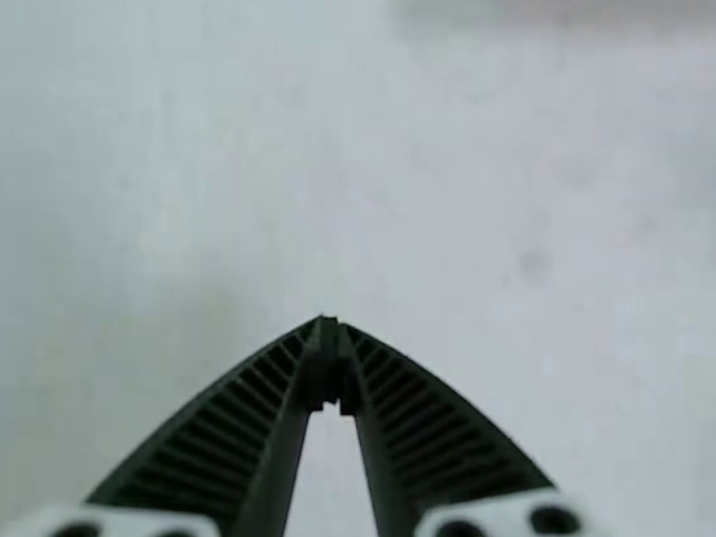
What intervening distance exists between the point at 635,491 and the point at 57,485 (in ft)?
0.570

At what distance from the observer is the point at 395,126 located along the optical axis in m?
0.215

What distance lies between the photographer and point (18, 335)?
0.200 metres

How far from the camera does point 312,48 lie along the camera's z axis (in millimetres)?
230

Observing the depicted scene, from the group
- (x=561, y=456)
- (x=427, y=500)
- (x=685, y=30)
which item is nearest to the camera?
(x=427, y=500)

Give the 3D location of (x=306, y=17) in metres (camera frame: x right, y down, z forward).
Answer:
(-0.021, -0.103, 0.237)

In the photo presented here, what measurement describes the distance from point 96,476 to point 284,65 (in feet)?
0.523

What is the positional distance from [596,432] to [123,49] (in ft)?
0.736

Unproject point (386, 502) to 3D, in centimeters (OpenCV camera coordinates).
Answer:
(0.4, 3.4, 8.6)

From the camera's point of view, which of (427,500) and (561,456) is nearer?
(427,500)

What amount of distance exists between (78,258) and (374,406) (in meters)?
0.149

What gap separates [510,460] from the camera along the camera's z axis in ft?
0.289

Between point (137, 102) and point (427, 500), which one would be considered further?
point (137, 102)

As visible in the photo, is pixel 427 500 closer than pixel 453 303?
Yes

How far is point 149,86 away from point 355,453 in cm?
15.9

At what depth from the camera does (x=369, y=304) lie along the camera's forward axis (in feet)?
0.638

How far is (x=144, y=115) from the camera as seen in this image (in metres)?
0.225

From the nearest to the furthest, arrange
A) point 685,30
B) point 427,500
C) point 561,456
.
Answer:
point 427,500, point 561,456, point 685,30

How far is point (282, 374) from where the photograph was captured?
4.39 inches

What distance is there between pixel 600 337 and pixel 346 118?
0.385 ft

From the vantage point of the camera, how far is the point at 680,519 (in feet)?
0.554

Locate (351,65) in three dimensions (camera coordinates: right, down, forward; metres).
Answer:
(-0.003, -0.079, 0.226)

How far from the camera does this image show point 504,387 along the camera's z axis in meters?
0.183
